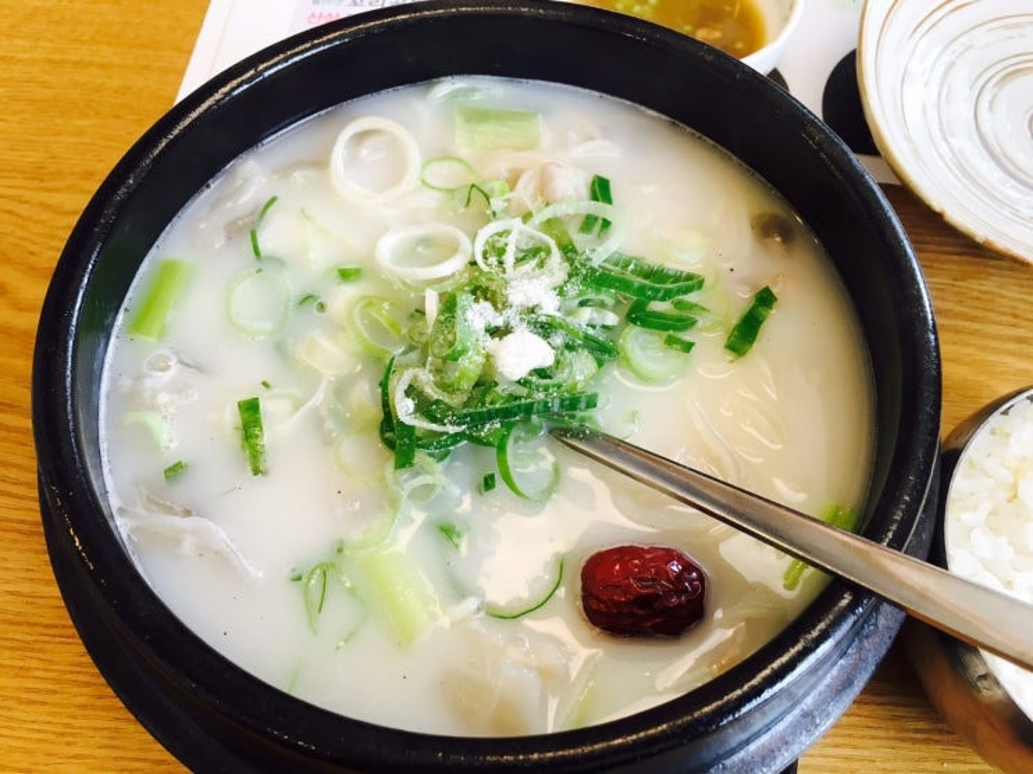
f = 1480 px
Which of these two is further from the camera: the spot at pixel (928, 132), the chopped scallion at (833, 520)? The spot at pixel (928, 132).
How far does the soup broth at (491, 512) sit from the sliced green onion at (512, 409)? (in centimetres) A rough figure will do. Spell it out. Two centimetres.
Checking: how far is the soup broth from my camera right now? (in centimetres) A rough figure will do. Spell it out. Thirty centimetres.
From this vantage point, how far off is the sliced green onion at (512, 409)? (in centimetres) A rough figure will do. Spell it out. Twenty-nine centimetres.
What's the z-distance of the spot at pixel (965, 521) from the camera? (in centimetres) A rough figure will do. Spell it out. Thirty-one centimetres.
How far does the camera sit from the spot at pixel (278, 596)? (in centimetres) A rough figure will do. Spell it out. Twenty-eight centimetres.
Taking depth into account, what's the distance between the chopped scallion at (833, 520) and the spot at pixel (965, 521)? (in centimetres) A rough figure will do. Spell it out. Four centimetres.
